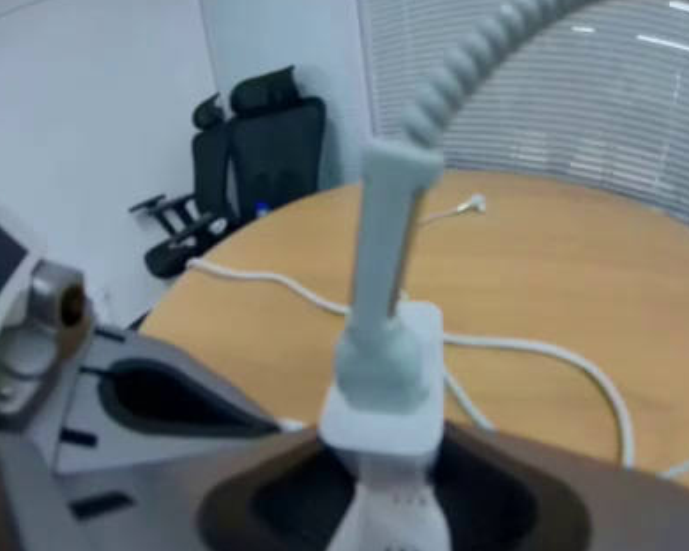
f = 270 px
Operator: If I drew a straight line from point 527,302 to point 530,198, how long would it be? Use inches. Return JSON.
Robot: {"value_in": 14.7}
Operator: Which is the closer of the two, point 527,302 or point 610,219? Return JSON.
Robot: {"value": "point 527,302"}
Operator: Which of these two is further from the camera: point 500,133, point 257,115? Return JSON.
Robot: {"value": "point 257,115"}
Operator: how far away is point 234,108 from the camera in this shot
Use inches. Return JSON.
Robot: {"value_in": 42.6}
